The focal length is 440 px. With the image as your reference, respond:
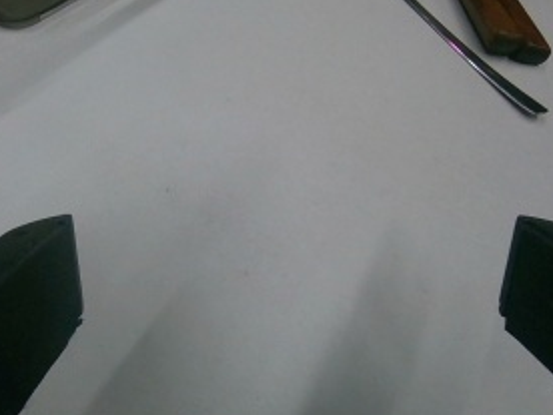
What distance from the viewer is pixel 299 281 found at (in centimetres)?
13.5

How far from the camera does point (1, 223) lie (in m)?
0.13

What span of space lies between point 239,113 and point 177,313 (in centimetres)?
8.6

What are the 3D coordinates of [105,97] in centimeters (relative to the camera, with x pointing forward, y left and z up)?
(16.6, 6.7, 4.3)

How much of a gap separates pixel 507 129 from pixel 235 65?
12.3 centimetres

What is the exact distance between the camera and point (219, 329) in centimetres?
12.2

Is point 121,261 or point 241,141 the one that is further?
point 241,141

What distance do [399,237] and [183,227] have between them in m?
0.07

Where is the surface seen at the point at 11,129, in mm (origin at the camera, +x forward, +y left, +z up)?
(149, 95, 28)

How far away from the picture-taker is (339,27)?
0.724 feet

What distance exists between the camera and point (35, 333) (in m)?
0.07

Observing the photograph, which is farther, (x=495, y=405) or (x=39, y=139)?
(x=39, y=139)

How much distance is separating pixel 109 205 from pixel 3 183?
0.117 feet

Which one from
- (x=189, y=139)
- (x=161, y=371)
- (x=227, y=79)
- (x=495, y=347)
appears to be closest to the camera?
(x=161, y=371)

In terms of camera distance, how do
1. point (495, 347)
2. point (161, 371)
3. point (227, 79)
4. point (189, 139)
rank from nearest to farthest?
1. point (161, 371)
2. point (495, 347)
3. point (189, 139)
4. point (227, 79)

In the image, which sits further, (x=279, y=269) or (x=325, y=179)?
(x=325, y=179)

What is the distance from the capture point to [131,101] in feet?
0.55

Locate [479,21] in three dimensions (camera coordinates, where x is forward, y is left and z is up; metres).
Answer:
(0.229, -0.105, 0.097)

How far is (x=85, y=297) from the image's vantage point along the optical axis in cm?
12.0

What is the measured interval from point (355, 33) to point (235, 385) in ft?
0.59

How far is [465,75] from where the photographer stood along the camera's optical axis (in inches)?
8.45

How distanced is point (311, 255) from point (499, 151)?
102mm

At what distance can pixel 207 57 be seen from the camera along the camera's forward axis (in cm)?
19.0
